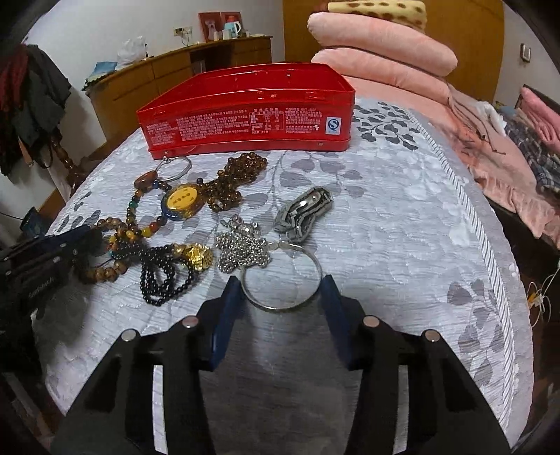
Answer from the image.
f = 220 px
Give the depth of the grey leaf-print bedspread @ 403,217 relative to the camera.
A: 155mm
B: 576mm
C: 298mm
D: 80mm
A
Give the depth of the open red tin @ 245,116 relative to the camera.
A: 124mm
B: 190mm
B
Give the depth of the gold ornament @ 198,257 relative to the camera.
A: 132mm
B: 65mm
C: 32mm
A
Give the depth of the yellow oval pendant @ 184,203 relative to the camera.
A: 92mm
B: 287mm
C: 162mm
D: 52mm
C
